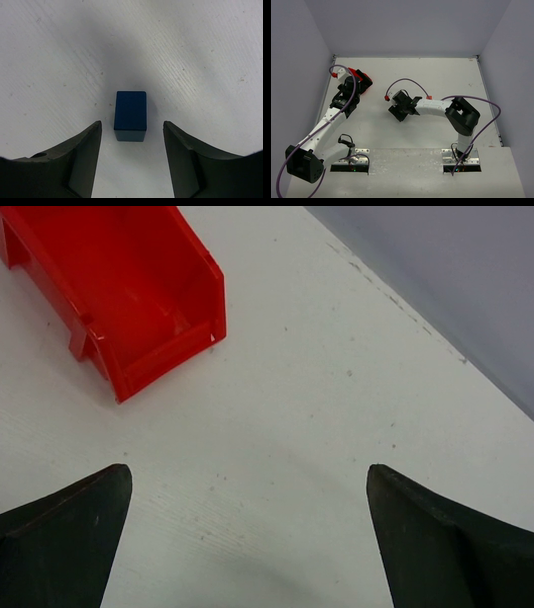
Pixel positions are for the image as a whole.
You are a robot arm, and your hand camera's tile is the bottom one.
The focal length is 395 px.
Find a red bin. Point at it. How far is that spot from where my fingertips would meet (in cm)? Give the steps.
Where the fingertips would meet: pixel (245, 493), depth ~ 14.8 cm
Red bin: pixel (166, 349), depth ~ 32.2 cm
Forward = object depth - fingertip depth = 32.2 - 14.8 = 17.4 cm
Right of the fingertips ~ -7.4 cm
Down from the fingertips ~ -8.9 cm
Distance = sqrt(forward**2 + right**2 + down**2) = sqrt(17.4**2 + (-7.4)**2 + (-8.9)**2) = 20.9 cm
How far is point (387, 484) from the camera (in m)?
0.129
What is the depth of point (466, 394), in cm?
59.2
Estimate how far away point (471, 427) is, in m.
0.584
